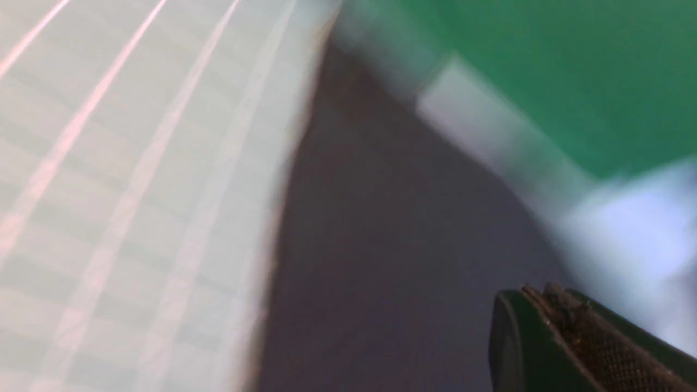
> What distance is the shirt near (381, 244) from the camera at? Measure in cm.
42.5 centimeters
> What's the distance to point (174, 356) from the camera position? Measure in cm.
29.2 centimeters
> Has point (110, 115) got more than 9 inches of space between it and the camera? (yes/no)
yes
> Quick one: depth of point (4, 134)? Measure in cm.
27.0 centimeters
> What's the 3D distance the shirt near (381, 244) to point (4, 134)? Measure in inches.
10.9 inches
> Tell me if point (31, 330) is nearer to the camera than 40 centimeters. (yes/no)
yes
